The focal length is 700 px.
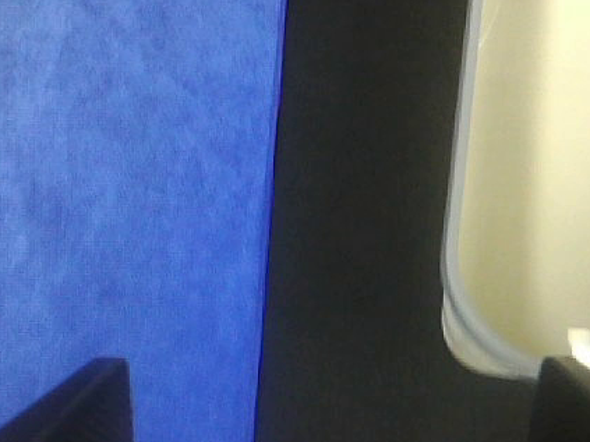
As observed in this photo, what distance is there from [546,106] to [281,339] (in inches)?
10.51

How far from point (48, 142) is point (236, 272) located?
182 millimetres

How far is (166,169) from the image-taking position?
532 millimetres

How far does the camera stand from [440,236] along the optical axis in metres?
0.49

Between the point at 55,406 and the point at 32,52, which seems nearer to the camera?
the point at 55,406

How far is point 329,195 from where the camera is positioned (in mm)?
511

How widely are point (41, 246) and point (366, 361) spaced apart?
0.25 metres

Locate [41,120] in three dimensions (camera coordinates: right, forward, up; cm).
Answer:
(-19.6, 55.5, 7.8)

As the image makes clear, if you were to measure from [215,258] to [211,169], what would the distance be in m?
0.07

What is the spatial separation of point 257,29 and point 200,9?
5.1cm

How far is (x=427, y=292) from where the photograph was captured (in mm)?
479

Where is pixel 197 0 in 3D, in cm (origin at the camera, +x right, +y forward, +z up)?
(-7.9, 57.6, 17.9)

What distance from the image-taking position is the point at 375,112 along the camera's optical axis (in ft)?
1.74

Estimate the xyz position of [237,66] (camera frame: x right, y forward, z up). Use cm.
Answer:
(-4.5, 55.5, 12.2)

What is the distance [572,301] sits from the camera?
0.47 m

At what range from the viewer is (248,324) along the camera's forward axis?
19.08 inches

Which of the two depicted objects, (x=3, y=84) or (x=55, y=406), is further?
(x=3, y=84)

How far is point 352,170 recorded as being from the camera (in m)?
0.52

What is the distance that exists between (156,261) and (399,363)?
18.7 cm

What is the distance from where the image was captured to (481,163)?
516 millimetres
